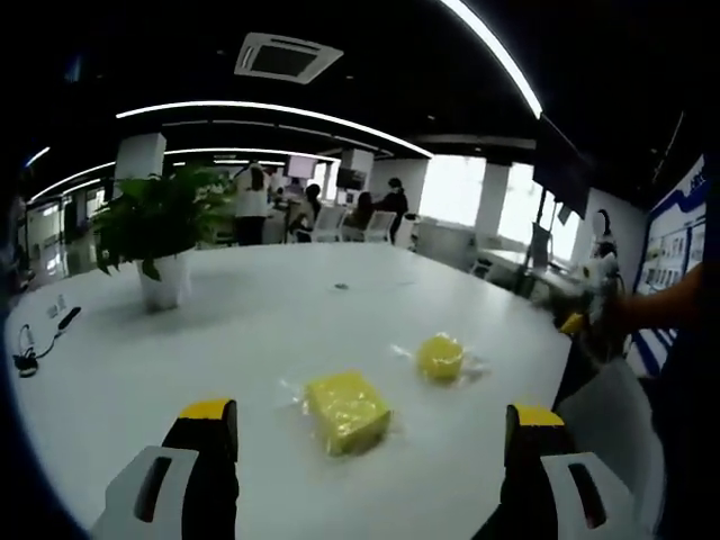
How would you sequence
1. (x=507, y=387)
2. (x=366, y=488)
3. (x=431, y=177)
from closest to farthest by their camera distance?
(x=366, y=488)
(x=507, y=387)
(x=431, y=177)

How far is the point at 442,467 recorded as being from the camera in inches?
8.40

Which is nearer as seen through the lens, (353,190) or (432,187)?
(353,190)

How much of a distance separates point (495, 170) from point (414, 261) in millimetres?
4558

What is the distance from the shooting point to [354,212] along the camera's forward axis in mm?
3376

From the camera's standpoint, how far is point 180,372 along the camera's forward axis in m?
0.260

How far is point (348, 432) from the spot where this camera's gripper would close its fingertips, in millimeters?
125

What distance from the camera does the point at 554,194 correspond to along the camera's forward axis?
785 mm

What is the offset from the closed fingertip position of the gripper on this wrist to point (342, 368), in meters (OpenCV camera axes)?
(-0.044, 0.066, 0.239)

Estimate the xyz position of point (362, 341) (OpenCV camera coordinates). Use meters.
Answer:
(-0.018, 0.089, 0.445)

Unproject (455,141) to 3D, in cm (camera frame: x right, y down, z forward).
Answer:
(165.1, -305.7, 383.5)

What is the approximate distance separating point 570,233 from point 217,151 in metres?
8.199

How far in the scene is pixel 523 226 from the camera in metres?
3.886

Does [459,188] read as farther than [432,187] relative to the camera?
No

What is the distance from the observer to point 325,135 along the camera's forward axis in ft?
15.169

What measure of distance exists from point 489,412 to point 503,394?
6.0 cm

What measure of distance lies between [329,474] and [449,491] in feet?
0.431

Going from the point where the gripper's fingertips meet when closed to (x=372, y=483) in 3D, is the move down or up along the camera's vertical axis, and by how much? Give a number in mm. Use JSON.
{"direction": "down", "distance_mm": 145}

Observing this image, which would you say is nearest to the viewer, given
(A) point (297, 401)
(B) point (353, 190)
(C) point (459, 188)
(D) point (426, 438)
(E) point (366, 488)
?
(E) point (366, 488)

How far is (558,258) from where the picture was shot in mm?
3333

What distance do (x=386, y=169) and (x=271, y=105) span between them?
12.874ft

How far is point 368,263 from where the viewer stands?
96.8 cm

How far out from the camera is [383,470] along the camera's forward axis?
0.679 feet

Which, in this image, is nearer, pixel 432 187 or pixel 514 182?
pixel 514 182

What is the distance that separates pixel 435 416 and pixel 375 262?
774 millimetres

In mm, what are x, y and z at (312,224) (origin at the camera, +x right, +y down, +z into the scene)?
(-707, -824, 2668)

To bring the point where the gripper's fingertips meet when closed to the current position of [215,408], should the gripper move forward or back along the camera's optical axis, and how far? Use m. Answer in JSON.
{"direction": "back", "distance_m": 0.045}
